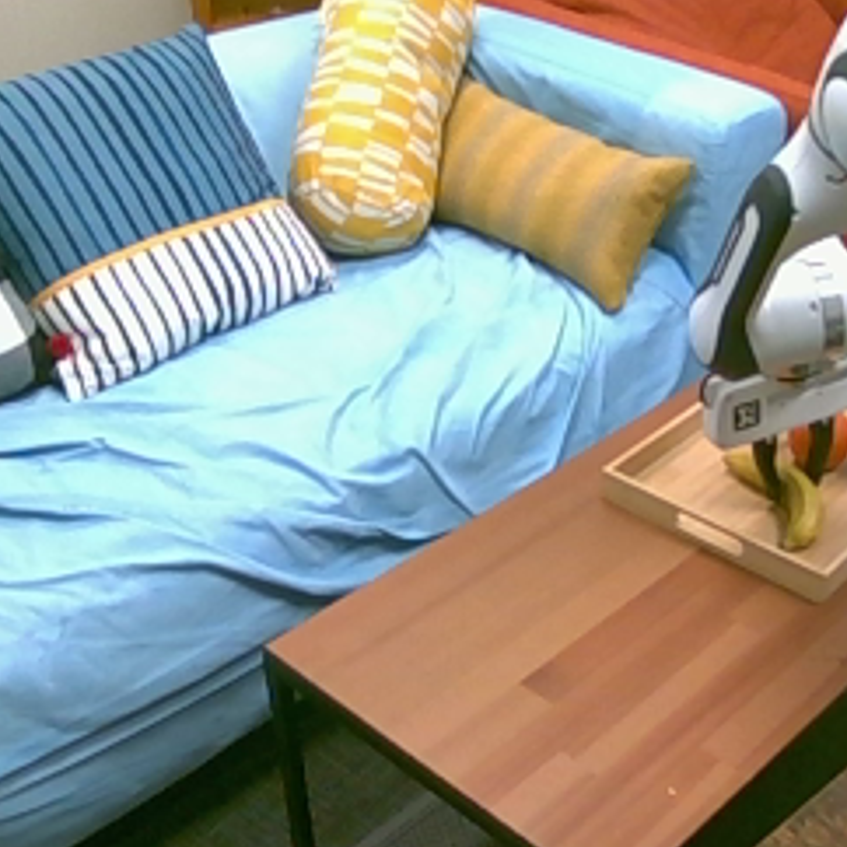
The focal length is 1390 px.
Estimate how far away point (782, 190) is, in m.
1.131
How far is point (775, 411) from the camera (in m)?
1.451
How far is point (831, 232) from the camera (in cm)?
113.8
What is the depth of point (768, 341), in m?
1.260
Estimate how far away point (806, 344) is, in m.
1.277
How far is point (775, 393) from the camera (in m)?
1.443
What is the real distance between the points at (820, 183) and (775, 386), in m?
0.354
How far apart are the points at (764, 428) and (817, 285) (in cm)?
22.1
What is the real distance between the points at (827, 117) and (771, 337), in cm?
22.9
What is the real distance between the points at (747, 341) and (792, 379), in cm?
19.4
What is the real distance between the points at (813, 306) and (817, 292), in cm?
1.4
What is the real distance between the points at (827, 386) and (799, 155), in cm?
38.1
